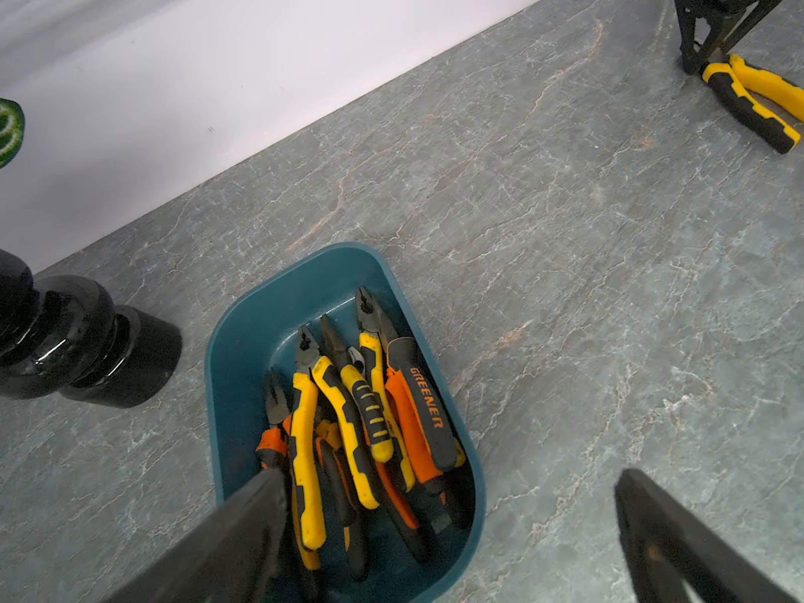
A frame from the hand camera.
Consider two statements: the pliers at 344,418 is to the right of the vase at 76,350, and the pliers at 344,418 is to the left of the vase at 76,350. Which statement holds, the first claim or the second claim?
the first claim

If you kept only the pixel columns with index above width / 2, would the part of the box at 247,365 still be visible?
no

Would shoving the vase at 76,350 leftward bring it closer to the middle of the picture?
no

